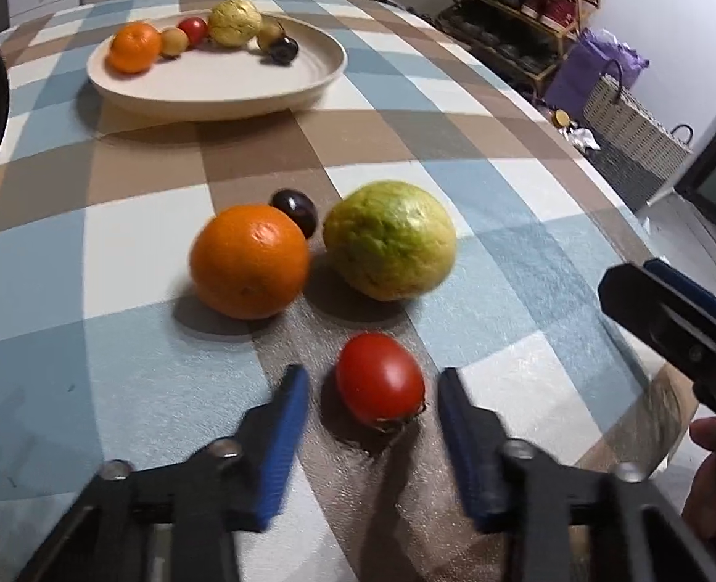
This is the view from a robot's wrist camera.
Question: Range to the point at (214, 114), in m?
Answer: 0.206 m.

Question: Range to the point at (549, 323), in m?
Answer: 0.203 m.

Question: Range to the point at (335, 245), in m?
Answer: 0.156 m.

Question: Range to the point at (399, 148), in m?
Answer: 0.263 m.

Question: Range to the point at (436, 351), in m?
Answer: 0.173 m.

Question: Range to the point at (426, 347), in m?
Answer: 0.173 m.

